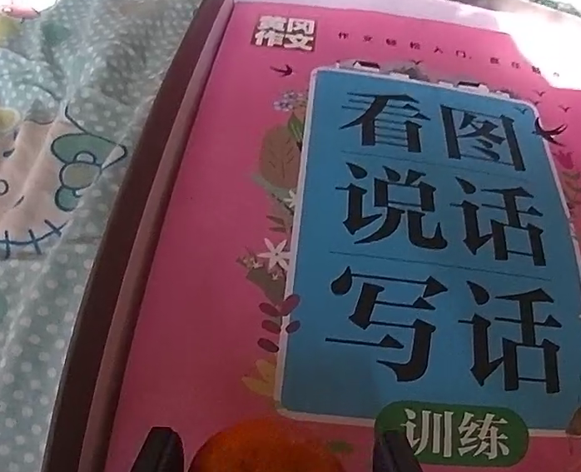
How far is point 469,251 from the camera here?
7.02 inches

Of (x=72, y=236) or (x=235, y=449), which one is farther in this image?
(x=72, y=236)

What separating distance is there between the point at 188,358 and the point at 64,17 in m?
0.226

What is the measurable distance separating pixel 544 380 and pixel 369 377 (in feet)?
0.201

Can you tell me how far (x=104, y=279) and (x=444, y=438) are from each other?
111mm

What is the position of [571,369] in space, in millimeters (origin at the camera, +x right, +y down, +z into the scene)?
(97, 43, 154)

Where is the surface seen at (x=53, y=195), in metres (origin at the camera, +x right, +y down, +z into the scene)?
(-0.092, -0.018, 0.185)

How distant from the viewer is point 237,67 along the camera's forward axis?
0.233 metres

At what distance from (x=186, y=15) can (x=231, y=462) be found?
23.8cm

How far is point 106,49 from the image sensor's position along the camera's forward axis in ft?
0.741

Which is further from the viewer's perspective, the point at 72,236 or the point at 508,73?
the point at 508,73

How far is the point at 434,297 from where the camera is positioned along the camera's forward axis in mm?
167

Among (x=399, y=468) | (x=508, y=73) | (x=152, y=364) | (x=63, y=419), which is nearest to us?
(x=399, y=468)

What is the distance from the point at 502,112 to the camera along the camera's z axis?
0.228 meters

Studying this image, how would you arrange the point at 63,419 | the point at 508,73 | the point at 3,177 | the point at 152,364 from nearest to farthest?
1. the point at 63,419
2. the point at 152,364
3. the point at 3,177
4. the point at 508,73

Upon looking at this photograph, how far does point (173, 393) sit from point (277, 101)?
0.133 m

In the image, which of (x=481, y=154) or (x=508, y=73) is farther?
(x=508, y=73)

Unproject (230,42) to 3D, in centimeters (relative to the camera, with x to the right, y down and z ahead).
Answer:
(-2.9, -9.8, 24.4)

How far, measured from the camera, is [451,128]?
0.218 m

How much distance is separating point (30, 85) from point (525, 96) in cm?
25.3

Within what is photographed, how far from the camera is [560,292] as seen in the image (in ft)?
0.561

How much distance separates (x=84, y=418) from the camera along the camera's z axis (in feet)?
0.408

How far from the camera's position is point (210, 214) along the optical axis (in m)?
0.182
